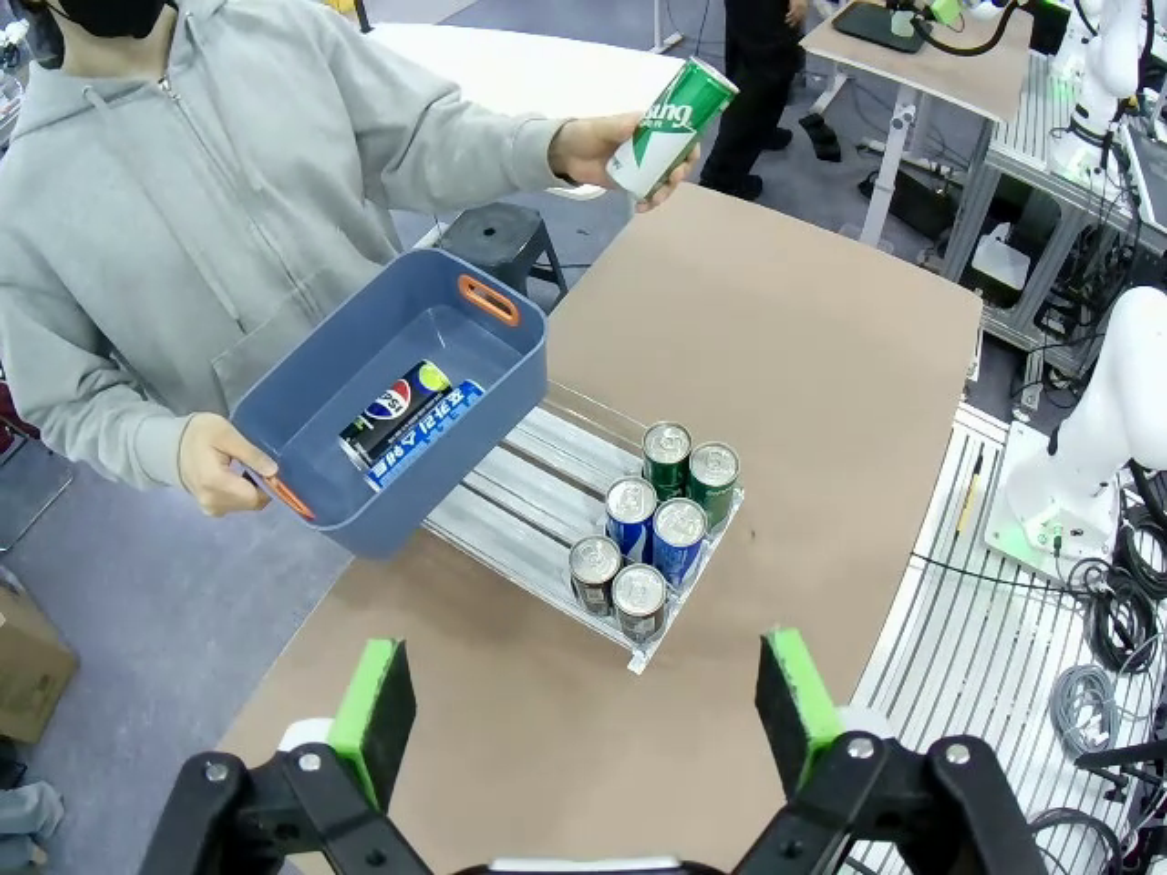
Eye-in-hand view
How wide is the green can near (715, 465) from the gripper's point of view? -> I'd say 46 millimetres.
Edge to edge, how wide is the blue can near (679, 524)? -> Best guess: 46 millimetres.
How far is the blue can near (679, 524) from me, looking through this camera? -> Around 622 millimetres.
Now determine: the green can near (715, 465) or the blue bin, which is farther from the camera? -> The blue bin is more distant.
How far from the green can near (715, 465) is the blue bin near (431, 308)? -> The distance is about 374 millimetres.
